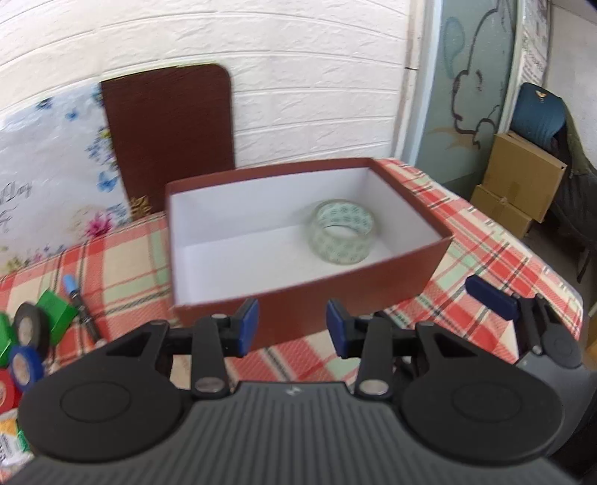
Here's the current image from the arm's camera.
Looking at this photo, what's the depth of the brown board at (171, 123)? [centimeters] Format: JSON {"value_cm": 37}
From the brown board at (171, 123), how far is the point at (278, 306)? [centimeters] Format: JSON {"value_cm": 33}
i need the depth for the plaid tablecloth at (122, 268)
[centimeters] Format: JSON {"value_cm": 33}
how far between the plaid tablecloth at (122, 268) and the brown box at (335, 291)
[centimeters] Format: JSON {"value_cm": 28}
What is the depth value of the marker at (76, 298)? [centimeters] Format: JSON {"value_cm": 27}
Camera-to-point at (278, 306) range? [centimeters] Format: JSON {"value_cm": 21}
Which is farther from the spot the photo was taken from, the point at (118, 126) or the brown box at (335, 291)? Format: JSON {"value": "point at (118, 126)"}
